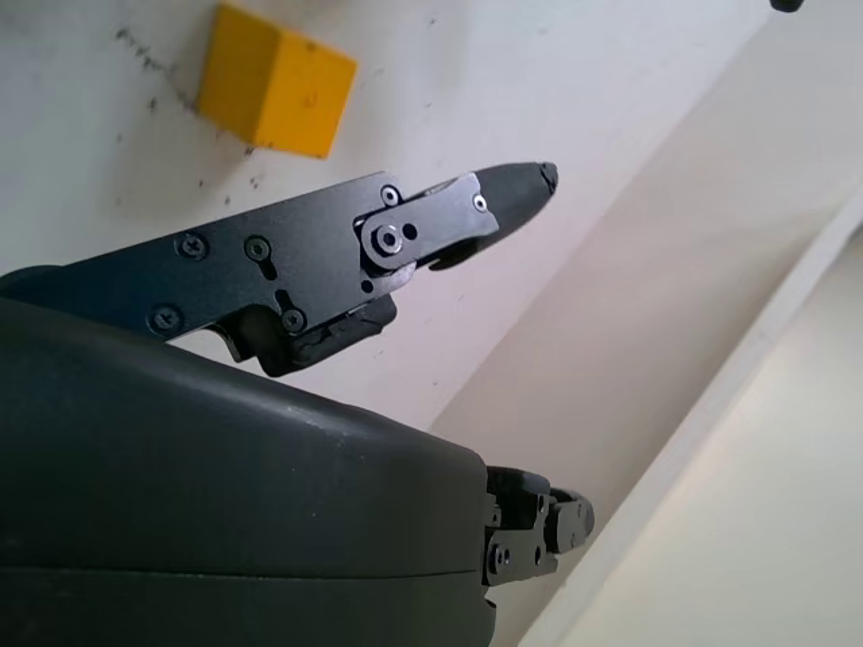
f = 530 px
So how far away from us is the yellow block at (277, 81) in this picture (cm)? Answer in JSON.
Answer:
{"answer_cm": 22.0}
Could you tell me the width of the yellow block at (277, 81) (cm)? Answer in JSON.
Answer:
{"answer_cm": 6.4}
